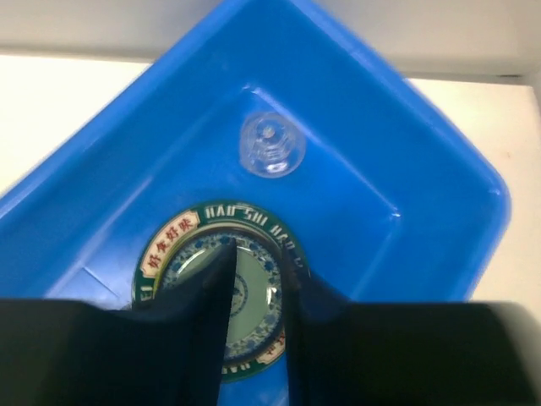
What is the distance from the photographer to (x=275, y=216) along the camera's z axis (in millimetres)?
399

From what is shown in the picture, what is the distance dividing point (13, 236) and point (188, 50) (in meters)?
0.212

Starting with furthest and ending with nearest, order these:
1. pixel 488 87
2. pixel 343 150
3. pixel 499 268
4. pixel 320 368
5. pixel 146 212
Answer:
1. pixel 488 87
2. pixel 499 268
3. pixel 343 150
4. pixel 146 212
5. pixel 320 368

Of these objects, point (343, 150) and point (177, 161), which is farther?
point (343, 150)

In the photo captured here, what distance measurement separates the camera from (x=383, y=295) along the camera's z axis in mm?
400

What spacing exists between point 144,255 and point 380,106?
1.007 ft

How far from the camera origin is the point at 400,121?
0.369 metres

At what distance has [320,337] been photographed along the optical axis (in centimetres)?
4.5

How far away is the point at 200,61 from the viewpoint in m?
0.322

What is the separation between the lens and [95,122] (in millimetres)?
262

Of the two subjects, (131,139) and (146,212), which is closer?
(131,139)

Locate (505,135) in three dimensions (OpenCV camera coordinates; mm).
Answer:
(413, -124, 576)

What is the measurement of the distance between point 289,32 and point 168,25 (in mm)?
154

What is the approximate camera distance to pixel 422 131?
36.2 cm

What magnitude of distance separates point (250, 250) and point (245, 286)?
0.134 feet

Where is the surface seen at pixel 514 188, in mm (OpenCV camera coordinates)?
(414, -30, 557)

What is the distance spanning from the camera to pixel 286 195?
44.4cm

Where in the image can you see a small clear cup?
(270, 146)
